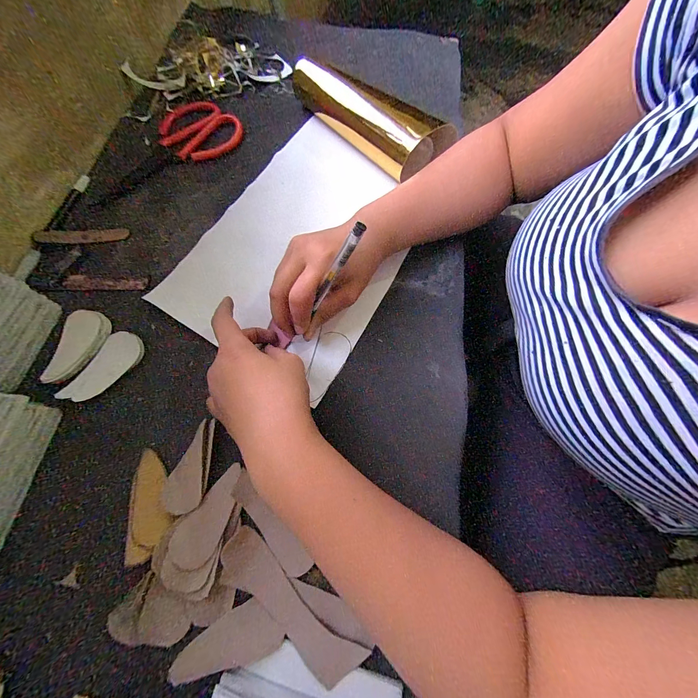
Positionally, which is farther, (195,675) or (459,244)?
(459,244)

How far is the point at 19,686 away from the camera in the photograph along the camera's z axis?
189 mm

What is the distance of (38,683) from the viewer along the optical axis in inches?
7.53

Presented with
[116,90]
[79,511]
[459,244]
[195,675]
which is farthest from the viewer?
[116,90]

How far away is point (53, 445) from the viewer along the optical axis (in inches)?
10.07

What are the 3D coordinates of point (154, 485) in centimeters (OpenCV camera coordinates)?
(-15.4, 10.8, 23.9)

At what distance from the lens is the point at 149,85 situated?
1.318 feet

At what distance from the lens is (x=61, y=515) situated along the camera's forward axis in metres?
0.238

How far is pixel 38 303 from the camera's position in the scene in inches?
10.99

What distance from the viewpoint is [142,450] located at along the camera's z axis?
25.5cm

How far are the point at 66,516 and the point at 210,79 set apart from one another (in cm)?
52.7

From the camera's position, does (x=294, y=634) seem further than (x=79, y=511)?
No

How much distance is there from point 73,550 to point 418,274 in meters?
0.375

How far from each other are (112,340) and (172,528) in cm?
17.5

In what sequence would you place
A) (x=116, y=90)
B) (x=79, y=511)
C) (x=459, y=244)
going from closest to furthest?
(x=79, y=511), (x=459, y=244), (x=116, y=90)

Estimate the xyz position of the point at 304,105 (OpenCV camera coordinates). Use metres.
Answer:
(-0.059, -0.318, 0.395)

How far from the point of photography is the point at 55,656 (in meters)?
0.197

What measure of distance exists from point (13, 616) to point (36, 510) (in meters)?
0.067

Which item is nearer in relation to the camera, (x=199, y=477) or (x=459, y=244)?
(x=199, y=477)

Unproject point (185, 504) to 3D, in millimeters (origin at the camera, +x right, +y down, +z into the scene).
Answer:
(-125, 119, 231)

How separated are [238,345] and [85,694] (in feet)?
0.792

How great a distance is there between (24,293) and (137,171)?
0.623 ft

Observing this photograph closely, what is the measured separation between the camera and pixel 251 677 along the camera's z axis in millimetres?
194
